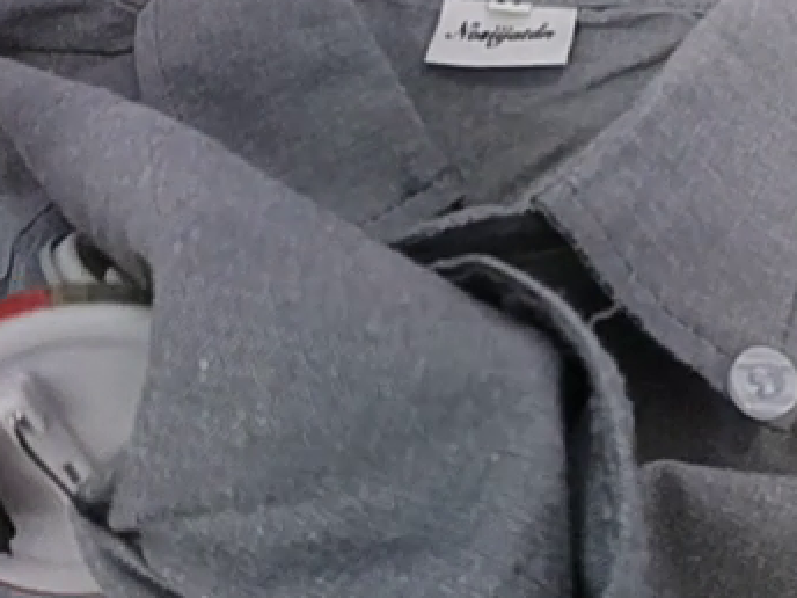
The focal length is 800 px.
In the photo, is the white label further right or further left than the shirt at pixel <751, 545>?
left

The shirt at pixel <751, 545> doesn't move, so does the white label have to travel farther from the camera or closer to the camera to get to it?
closer

Which direction on screen, down or up, brings the shirt at pixel <751, 545> to the white label?
up

